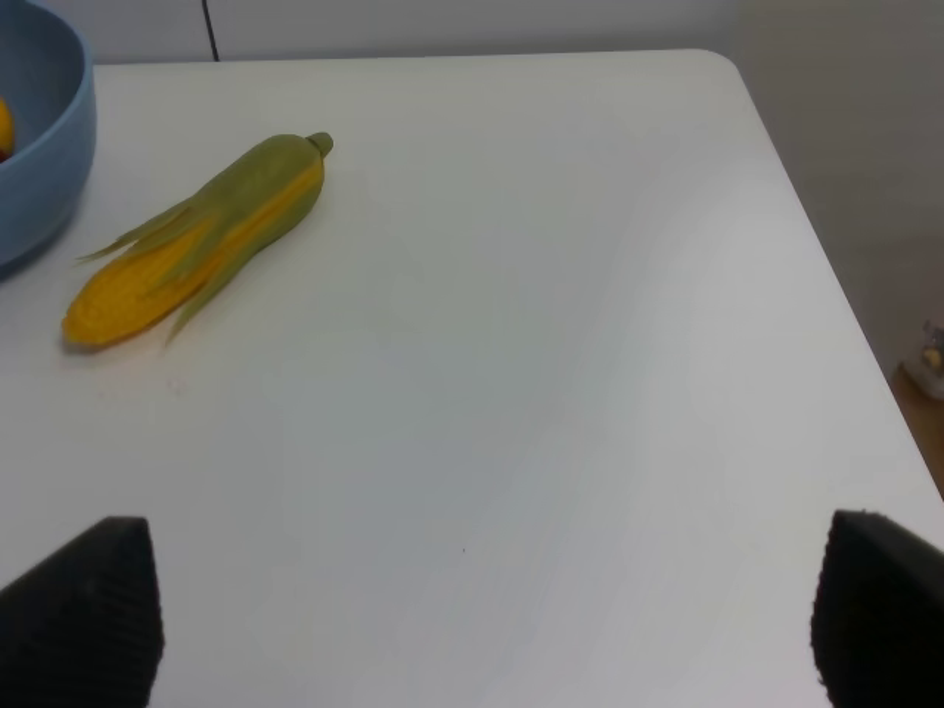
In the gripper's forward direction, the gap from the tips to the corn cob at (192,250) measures 14.5 in.
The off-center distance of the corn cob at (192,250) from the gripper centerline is 6.0 in left.
